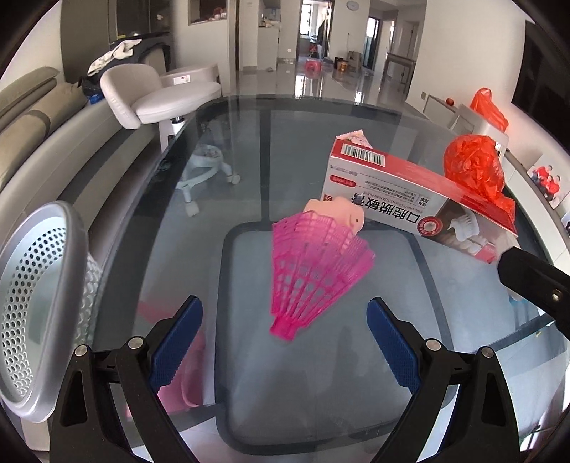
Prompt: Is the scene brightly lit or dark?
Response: Brightly lit

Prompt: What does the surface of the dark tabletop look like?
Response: It is smooth and glossy, with visible reflections.

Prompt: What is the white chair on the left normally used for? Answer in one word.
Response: Sitting

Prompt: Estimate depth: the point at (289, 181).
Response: 234 mm

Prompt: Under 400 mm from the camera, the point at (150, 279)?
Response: Yes

